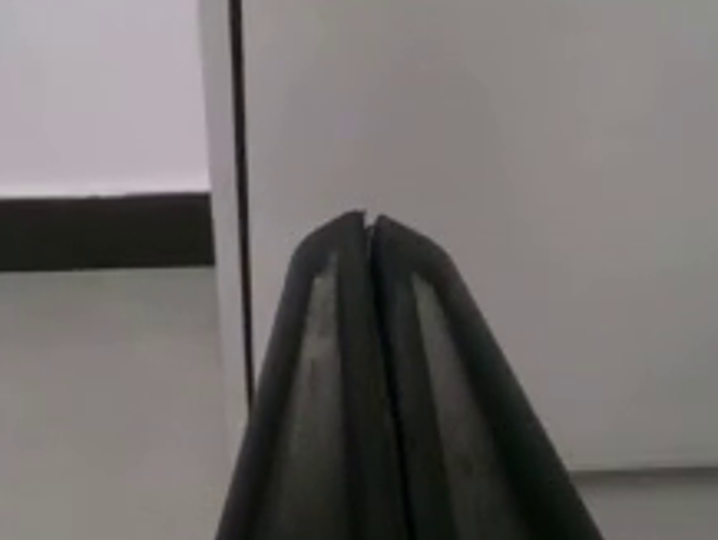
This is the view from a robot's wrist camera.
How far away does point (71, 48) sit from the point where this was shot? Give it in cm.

Around 56.4 centimeters.

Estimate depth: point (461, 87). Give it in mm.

Somewhere near 312 millimeters.

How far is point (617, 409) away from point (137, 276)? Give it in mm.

Around 333 millimeters, point to point.

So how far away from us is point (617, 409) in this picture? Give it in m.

That's 0.449 meters.

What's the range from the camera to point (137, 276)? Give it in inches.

Close to 26.3 inches.

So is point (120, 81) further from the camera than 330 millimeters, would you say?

yes

